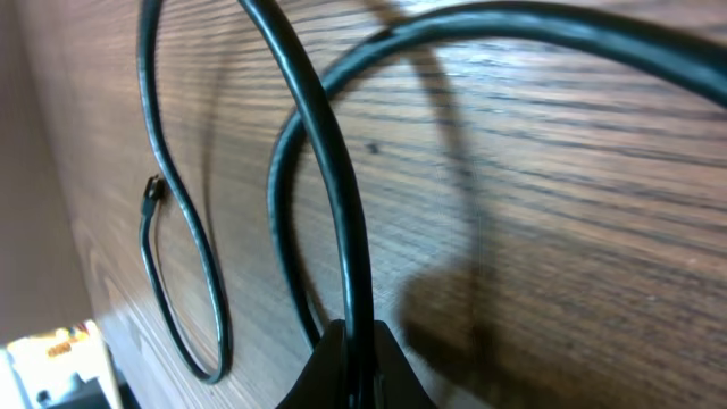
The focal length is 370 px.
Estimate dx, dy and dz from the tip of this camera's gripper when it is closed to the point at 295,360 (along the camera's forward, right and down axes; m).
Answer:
(0.048, -0.025, 0.026)

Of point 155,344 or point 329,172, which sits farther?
point 155,344

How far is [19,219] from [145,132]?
1.665 feet

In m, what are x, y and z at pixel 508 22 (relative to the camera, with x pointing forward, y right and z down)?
(0.062, 0.025, -0.031)

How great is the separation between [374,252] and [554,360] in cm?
4.7

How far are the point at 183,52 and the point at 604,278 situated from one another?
0.17 metres

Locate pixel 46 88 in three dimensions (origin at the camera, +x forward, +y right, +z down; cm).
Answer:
(43.7, -37.6, -13.9)

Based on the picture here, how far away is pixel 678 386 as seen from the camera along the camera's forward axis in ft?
0.19

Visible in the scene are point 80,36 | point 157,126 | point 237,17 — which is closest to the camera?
point 237,17

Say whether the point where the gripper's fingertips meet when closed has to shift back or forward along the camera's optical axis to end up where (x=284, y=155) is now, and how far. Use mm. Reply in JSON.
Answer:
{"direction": "forward", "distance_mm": 19}

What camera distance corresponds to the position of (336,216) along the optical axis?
0.08 meters

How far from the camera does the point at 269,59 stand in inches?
4.45

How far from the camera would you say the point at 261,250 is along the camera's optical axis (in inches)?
5.62

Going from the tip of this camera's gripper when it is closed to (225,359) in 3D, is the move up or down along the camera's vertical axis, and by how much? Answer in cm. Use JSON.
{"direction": "down", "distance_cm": 4.7}

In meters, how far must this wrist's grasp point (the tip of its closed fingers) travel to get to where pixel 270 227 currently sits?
0.05

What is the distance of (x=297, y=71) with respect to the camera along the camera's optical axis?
0.07m

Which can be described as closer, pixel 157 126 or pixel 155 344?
pixel 157 126

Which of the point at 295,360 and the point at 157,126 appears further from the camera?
the point at 157,126

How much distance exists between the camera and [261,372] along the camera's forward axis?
16.9 centimetres

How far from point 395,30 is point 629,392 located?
8.0cm

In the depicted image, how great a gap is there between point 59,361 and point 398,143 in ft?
7.72

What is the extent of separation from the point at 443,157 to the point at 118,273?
403 mm

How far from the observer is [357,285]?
3.03 inches

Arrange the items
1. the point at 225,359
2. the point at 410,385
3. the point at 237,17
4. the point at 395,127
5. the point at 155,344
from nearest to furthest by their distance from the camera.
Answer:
1. the point at 410,385
2. the point at 395,127
3. the point at 237,17
4. the point at 225,359
5. the point at 155,344

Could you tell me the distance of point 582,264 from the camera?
63mm

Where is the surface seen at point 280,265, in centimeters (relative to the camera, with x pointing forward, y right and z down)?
(12.8, -2.8, 2.1)

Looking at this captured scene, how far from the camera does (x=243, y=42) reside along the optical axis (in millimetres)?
121
